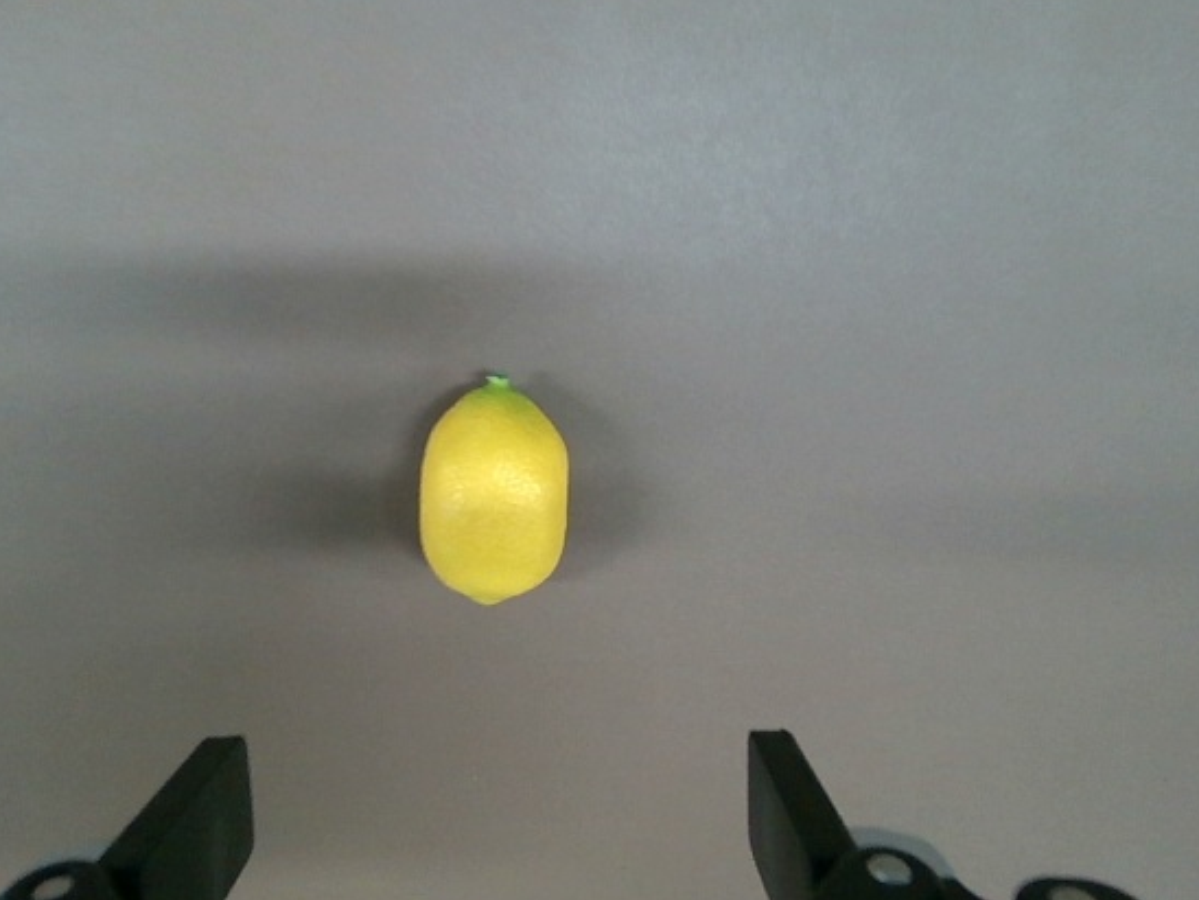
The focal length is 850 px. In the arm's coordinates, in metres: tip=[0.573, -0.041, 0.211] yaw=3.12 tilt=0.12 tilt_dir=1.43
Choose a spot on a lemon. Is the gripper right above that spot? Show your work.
Lemon: pixel (495, 495)
Spot straight below the gripper: (529, 491)
Error right in the image: about -0.013 m
Error up in the image: about 0.000 m
Image right, in the arm's axes = (cos(yaw), sin(yaw)) = (cos(3.12), sin(3.12)) = (-1.000, 0.022)
Image up, in the arm's axes = (-sin(yaw), cos(yaw)) = (-0.022, -1.000)
Move = error right * image right + error up * image up = -0.013 * (-1.000, 0.022) + 0.000 * (-0.022, -1.000) = (0.013, 0.000) m
New position = tip + move = (0.573, -0.041) + (0.013, 0.000) = (0.586, -0.041) m
Distance to move = sqrt(0.013^2 + 0.000^2) = 0.013 m
Lined up (within 0.02 m)? 0.013 < 0.02, so yes
